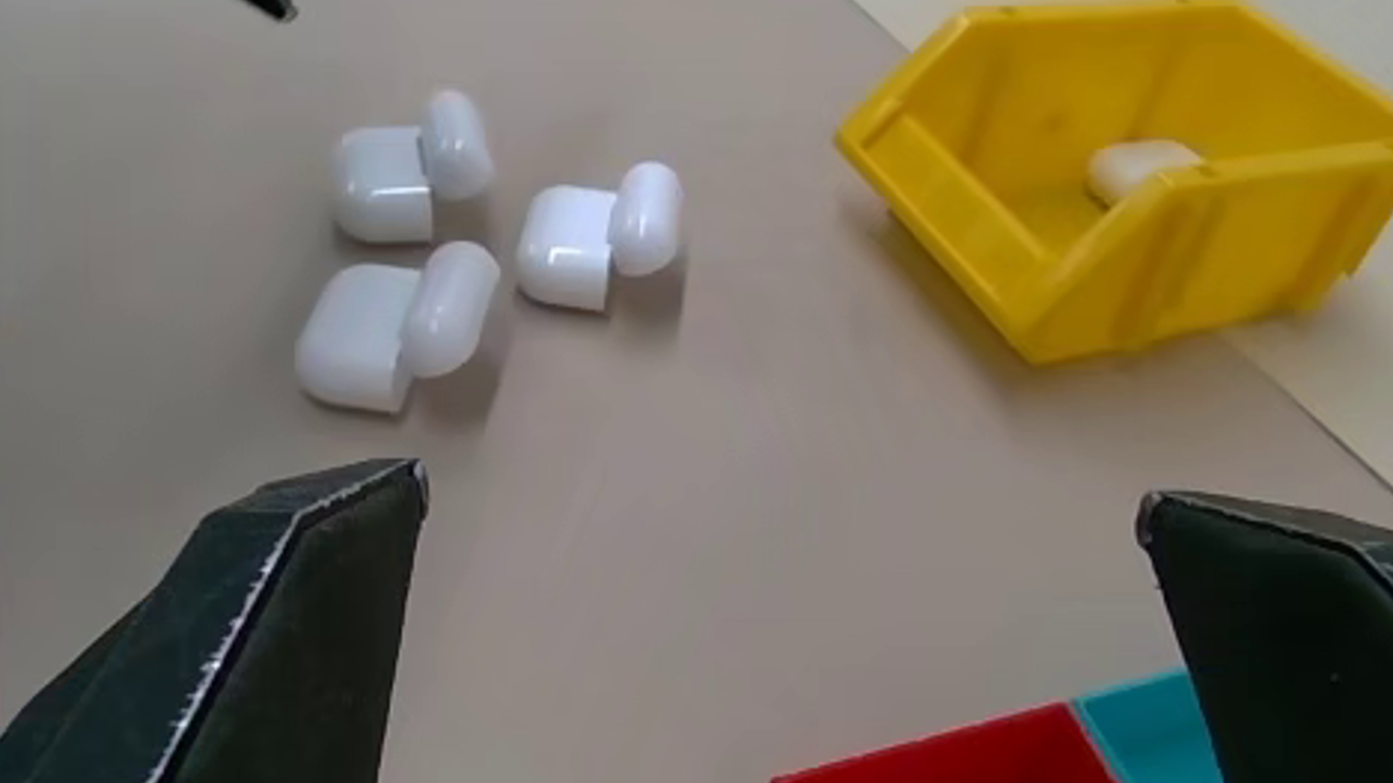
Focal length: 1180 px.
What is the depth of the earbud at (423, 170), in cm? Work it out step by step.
Real size ≈ 5.1 cm
Opposite edges: (335, 210), (485, 143)
Size in the image = √((485 − 335)² + (210 − 143)²) = 164 px
Depth = focal length × real size / size in the image = 1180 × 5.1 / 164 = 36.7 cm
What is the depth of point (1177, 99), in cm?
45.8
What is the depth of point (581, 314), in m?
0.358
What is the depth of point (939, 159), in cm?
37.8
